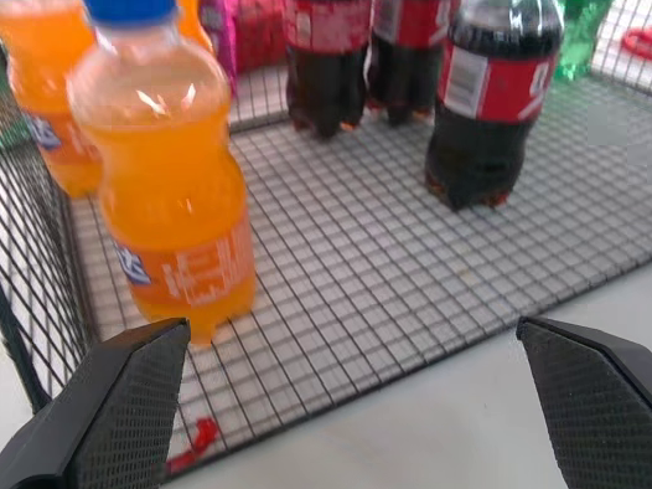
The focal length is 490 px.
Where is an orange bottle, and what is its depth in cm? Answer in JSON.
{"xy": [149, 92], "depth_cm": 16.9}
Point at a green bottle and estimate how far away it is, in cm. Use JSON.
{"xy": [586, 4], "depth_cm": 39.6}
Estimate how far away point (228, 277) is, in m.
0.224
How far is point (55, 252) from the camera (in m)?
0.285
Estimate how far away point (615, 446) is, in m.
0.073
